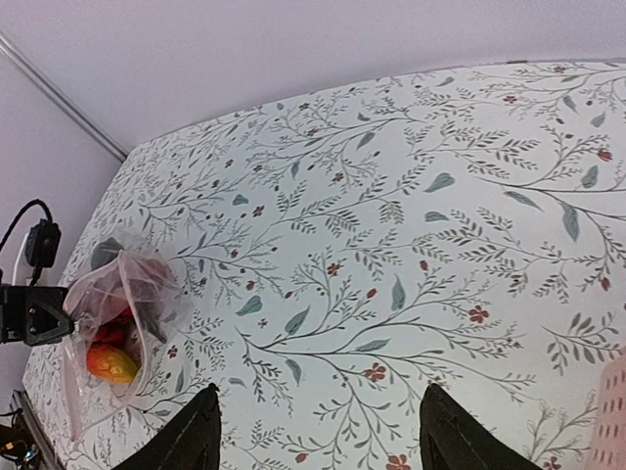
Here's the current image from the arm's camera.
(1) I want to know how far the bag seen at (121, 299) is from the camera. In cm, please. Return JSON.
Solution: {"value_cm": 33.1}
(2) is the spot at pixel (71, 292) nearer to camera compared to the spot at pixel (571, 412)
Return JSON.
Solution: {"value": false}
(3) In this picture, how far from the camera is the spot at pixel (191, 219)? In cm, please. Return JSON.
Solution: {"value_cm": 47.2}
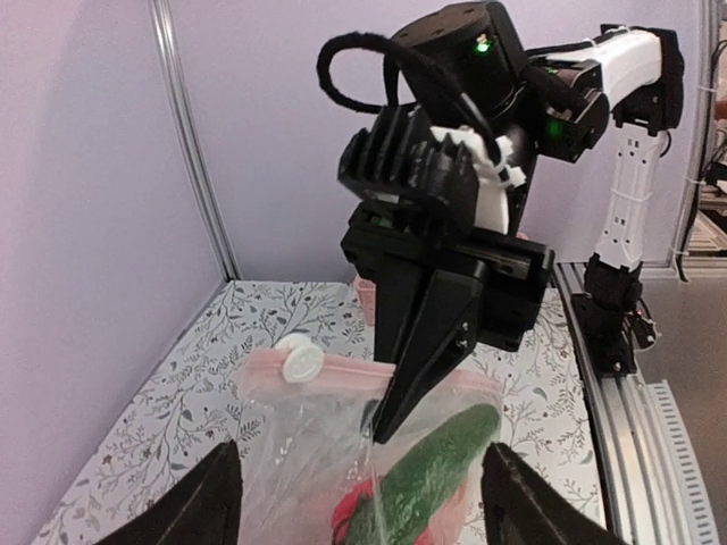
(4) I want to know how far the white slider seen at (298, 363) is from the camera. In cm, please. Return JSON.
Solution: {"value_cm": 12.0}
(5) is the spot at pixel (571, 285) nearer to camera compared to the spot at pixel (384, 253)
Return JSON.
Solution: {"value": false}
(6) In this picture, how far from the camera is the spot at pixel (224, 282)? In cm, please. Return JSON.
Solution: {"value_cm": 90.2}
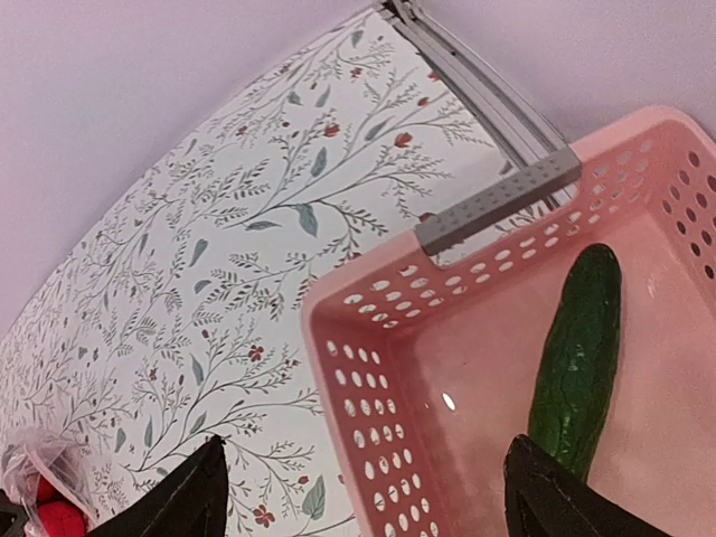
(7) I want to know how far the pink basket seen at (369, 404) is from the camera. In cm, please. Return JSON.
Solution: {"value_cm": 18.0}
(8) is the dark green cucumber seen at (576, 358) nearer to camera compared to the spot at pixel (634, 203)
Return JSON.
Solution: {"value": true}
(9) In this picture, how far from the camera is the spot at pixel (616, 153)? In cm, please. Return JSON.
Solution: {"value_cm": 13.8}
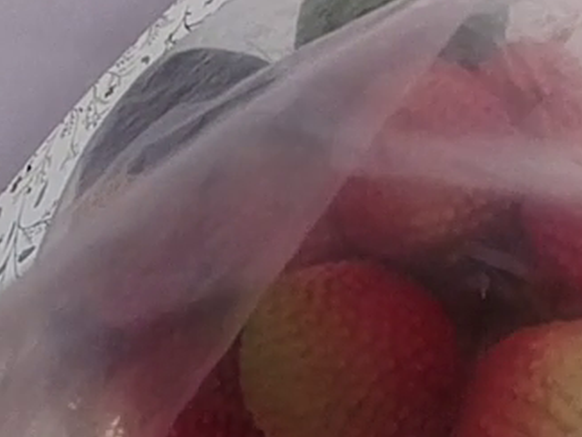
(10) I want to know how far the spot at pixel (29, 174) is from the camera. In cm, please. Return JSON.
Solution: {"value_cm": 48.5}
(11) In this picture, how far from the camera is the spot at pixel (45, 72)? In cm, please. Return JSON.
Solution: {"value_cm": 52.4}
